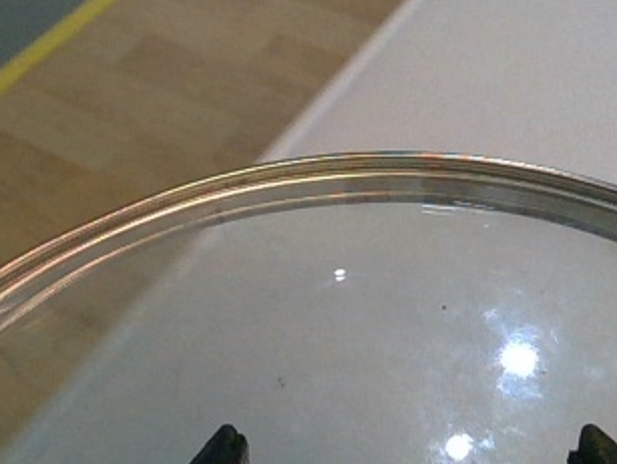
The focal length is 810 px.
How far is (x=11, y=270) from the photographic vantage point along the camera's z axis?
0.163 meters

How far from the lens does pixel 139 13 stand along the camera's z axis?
1752 mm

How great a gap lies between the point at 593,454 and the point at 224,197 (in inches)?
4.06

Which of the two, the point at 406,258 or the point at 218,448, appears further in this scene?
the point at 406,258

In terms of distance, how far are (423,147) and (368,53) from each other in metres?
0.073

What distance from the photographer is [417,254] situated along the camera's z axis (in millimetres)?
190

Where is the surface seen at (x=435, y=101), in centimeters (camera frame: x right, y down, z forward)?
(6.1, -6.2, 39.0)

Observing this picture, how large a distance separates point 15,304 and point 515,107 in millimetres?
282

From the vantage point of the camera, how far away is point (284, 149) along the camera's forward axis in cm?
37.2

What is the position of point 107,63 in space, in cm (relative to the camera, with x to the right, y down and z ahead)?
(-39.9, -33.4, 163.3)

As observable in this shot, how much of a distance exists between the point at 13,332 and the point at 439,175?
0.095 metres

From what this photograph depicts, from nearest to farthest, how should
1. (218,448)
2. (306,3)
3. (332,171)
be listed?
(218,448) < (332,171) < (306,3)

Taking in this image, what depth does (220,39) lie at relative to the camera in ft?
5.492

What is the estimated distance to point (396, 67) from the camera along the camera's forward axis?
0.408m

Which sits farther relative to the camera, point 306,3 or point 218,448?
point 306,3

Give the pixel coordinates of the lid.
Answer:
(394, 294)

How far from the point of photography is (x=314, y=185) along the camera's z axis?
0.576 feet

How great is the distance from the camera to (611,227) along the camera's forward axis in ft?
0.551
